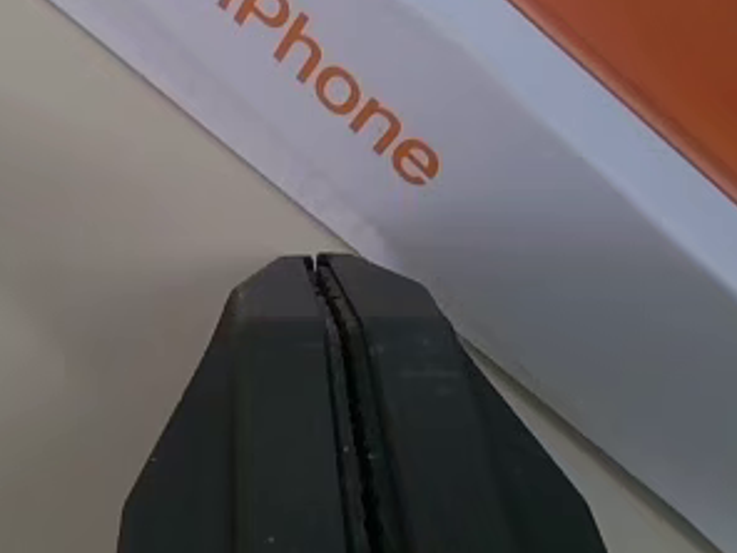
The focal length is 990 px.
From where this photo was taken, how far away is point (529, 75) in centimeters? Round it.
Approximately 9 cm.

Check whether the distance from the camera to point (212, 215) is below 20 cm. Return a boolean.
True

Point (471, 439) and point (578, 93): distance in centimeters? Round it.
Approximately 4 cm.

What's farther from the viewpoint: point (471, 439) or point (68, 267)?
Point (68, 267).

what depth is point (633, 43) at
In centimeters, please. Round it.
Approximately 10 cm.

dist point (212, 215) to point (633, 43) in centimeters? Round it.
Approximately 5 cm.

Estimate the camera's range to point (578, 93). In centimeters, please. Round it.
Approximately 9 cm.

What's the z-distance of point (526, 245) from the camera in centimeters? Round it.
Approximately 10 cm.

